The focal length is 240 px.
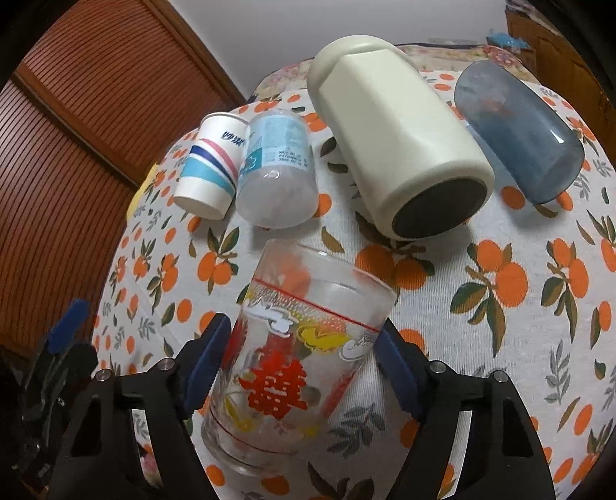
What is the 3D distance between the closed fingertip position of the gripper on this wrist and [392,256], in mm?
65

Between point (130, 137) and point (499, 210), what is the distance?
964mm

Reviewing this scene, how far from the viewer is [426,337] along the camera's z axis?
10.8 centimetres

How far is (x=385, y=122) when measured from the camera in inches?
3.49

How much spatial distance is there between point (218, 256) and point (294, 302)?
131 mm

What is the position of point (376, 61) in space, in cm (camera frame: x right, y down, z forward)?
(4.5, -11.5, 10.0)

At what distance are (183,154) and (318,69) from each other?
0.983 feet

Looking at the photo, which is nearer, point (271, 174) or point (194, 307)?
point (271, 174)

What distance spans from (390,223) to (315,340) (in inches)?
2.50

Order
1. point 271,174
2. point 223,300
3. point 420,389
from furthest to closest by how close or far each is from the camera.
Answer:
point 223,300
point 271,174
point 420,389

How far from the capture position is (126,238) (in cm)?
30.2

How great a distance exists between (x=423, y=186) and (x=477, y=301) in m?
0.075

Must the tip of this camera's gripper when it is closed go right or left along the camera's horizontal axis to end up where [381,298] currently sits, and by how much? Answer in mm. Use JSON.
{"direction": "right", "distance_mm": 31}

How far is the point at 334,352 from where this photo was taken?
8.1cm

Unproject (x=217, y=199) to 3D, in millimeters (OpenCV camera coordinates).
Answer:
(-69, -46, 183)

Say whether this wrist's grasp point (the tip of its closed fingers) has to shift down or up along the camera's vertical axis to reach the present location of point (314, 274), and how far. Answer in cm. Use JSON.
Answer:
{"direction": "up", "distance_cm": 3.0}

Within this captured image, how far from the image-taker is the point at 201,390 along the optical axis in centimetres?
7.3

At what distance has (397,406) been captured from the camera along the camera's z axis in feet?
0.325

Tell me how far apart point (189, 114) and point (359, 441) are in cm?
115.4

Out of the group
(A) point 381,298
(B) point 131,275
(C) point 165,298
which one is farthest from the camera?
(B) point 131,275

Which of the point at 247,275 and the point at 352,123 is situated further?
the point at 247,275

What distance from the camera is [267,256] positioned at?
3.74 inches

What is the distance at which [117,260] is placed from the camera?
0.950 feet

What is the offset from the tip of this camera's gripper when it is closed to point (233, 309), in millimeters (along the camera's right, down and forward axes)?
(-51, 3, 36)

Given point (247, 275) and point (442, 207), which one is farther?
point (247, 275)

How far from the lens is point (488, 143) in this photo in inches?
4.70

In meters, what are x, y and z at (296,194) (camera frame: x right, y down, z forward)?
(-0.003, -0.037, 0.142)
